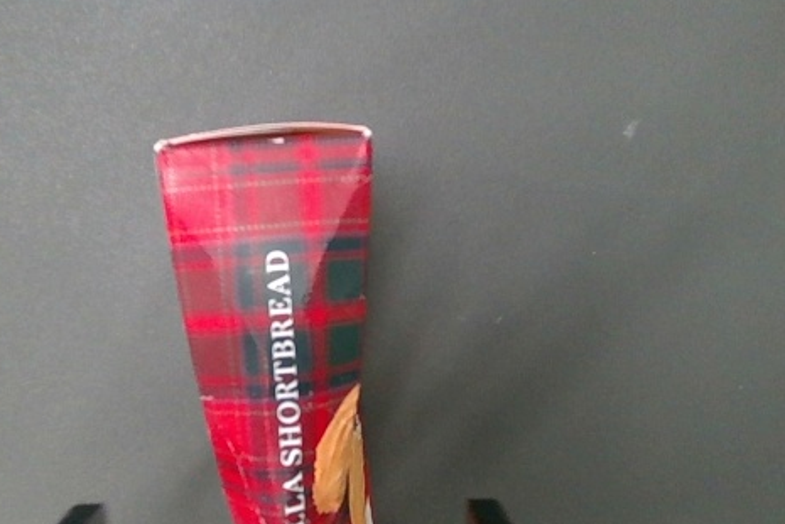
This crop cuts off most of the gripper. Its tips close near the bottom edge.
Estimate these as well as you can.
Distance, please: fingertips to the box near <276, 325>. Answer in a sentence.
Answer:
Measured at the fingertips, my distance to the box near <276, 325> is 0.067 metres.
